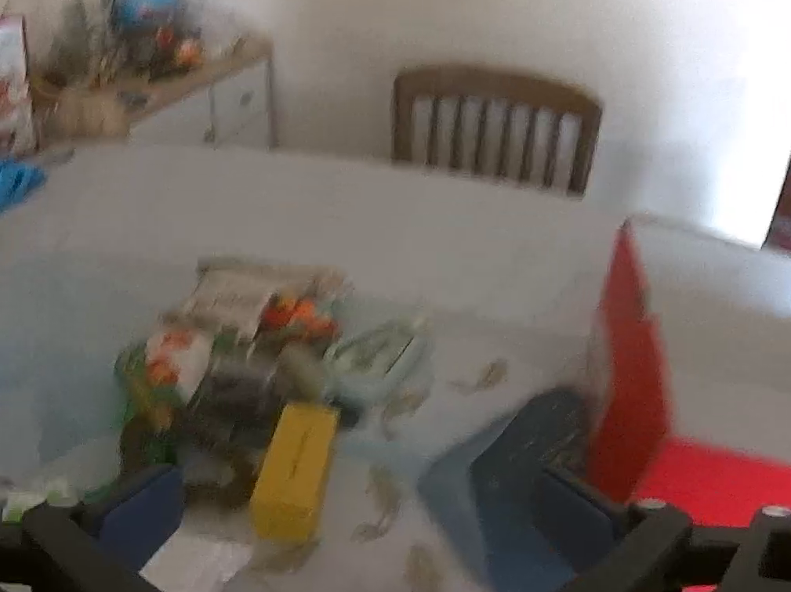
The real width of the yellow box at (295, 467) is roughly 0.033 m.
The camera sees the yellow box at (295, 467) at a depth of 0.288 m.
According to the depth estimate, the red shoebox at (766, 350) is 0.370 m from the camera.
